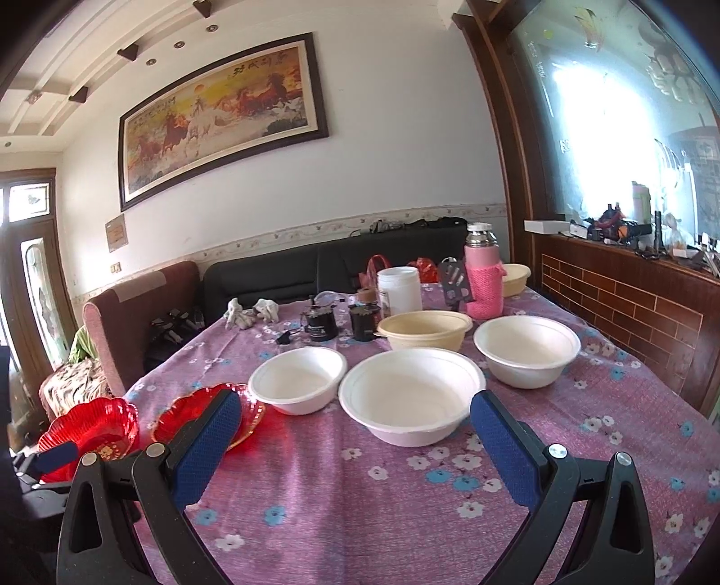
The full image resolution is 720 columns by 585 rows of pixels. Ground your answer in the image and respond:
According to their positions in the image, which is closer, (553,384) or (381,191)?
(553,384)

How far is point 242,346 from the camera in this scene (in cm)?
57.2

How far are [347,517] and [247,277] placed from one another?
5.414 ft

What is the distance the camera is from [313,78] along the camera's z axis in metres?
1.421

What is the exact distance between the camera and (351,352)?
1.564 ft

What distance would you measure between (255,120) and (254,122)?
19 millimetres

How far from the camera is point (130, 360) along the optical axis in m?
1.091

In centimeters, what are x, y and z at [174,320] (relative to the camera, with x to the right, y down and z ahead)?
(-104.9, 5.7, 136.0)

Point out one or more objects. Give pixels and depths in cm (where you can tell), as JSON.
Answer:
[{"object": "white jar", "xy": [398, 290], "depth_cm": 52.2}, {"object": "pink flask", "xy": [484, 279], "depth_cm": 47.8}, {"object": "brick-patterned counter", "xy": [630, 306]}]

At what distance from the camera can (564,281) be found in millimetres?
1014

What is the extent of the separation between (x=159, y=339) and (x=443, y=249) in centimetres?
171.9

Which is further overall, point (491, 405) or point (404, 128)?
point (404, 128)

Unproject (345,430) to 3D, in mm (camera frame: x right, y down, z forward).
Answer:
(-11, 137, 295)

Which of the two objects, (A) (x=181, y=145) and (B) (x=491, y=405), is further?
(A) (x=181, y=145)

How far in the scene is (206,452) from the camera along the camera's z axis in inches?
2.95

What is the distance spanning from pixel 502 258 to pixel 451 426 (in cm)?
189.5

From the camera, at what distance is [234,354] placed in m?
0.540

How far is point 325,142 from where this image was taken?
1602mm
